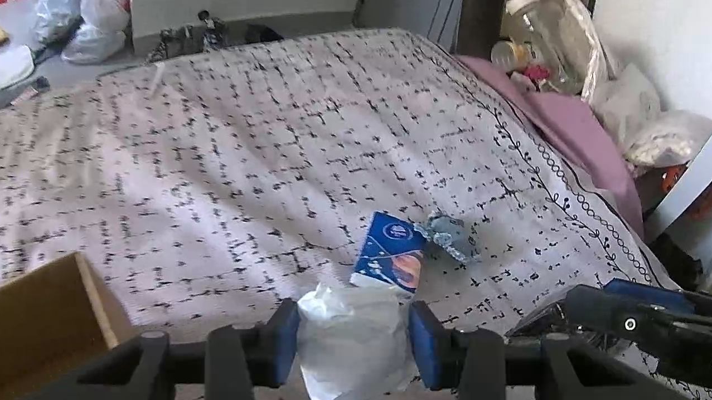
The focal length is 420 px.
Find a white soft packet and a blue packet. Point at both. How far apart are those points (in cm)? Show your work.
White soft packet: pixel (354, 341), depth ≈ 13.2 cm
Blue packet: pixel (388, 252), depth ≈ 33.6 cm
Difference in the image plane ≈ 2.9 cm
Depth difference = 33.6 - 13.2 = 20.4 cm
Straight-line distance = sqrt(difference in the image plane^2 + depth difference^2) = sqrt(2.9^2 + 20.4^2) = 20.6 cm
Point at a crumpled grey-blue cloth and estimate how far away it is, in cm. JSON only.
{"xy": [451, 238], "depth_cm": 36.1}
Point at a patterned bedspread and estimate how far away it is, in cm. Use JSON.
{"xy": [251, 151], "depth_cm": 41.2}
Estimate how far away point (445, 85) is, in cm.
54.3
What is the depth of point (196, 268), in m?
0.320
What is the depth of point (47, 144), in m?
0.368
